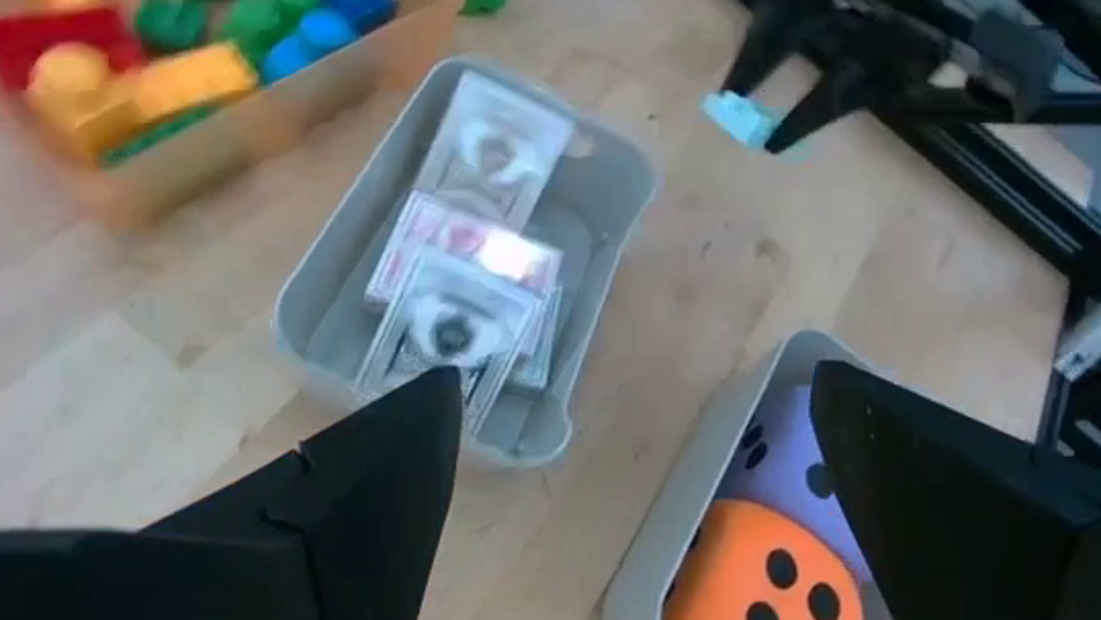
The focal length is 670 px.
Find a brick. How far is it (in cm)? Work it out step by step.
Pixel: (737, 119)
Edges: (703, 102), (773, 132)
Span in the image = √((773 − 703)² + (132 − 102)²) = 76 px
Real span ≈ 3.8 cm
Distance = focal length × real span ÷ span in the image = 670 × 3.8 ÷ 76 = 33.5 cm
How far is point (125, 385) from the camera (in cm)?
31.0
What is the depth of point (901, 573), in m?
0.08
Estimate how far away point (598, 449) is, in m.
0.38
